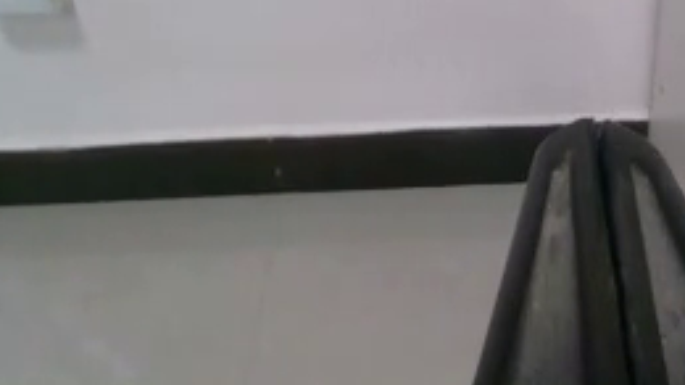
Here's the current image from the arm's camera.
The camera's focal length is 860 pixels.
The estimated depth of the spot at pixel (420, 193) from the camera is 955 mm.
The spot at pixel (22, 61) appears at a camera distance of 921 mm.
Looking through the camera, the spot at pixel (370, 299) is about 872 mm away.
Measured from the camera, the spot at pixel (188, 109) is 938 mm away.
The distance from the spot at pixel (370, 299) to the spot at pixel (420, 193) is 146 mm.
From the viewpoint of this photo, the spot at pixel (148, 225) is 984 mm away.
